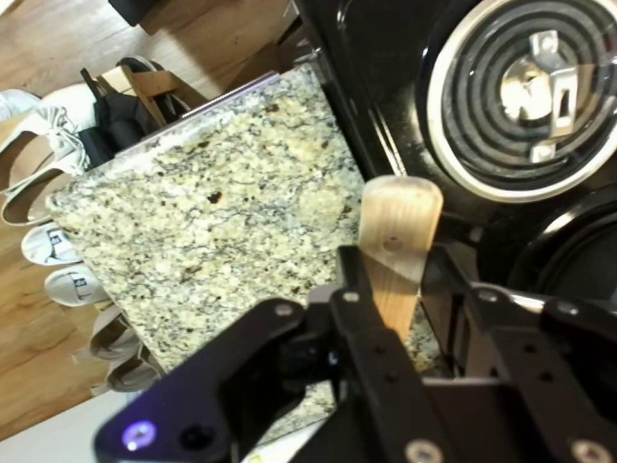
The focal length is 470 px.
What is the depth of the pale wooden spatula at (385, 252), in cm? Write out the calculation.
Real size ~ 2.3 cm
Endpoints: (359, 246), (425, 262)
Apparent size = sqrt((425 - 359)**2 + (262 - 246)**2) = 68 px
Depth = focal length * real size / apparent size = 470 * 2.3 / 68 = 15.9 cm
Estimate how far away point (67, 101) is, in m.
0.742
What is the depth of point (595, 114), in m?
0.391
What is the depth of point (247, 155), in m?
0.434
